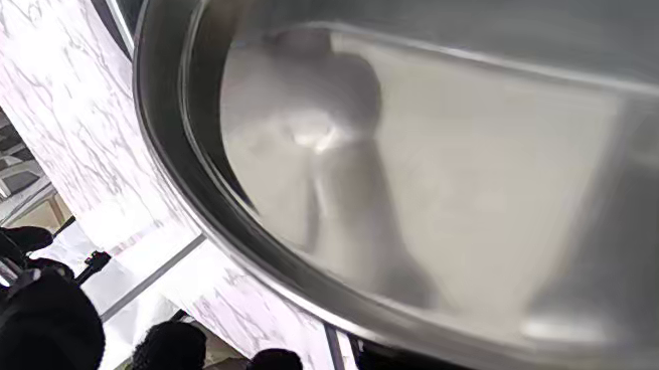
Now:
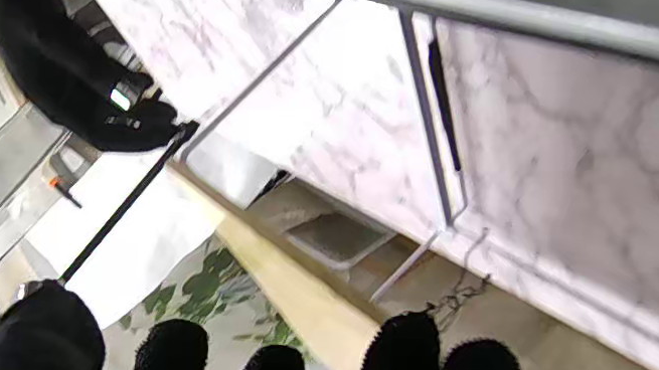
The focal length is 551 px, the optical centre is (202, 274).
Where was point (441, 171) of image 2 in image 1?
[342, 359]
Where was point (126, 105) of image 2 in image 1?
out of view
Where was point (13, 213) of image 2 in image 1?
out of view
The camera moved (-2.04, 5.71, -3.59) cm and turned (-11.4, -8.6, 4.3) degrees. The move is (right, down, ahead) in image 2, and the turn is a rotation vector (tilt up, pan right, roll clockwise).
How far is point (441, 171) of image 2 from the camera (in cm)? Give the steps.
Match in image 1: (342, 359)
Lens distortion: small
With the camera's turn undone = (342, 359) rotated by (11.4, 8.6, -4.3) degrees = (435, 236)
Parallax in y = 236 - 171 = 65 px
Pixels from centre = 236 - 274 = -38 px
Depth = (focal length × move down - pixels from centre × move ahead) / parallax = (551 × 5.71 - (-38) × (-3.59)) / 65 = (3146.21 - 136.42) / 65 = 3009.79 / 65 = 46.3 cm
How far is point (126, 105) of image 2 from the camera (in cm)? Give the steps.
Match in image 1: out of view, so can't triangulate
Estimated depth ≈ 34.9 cm
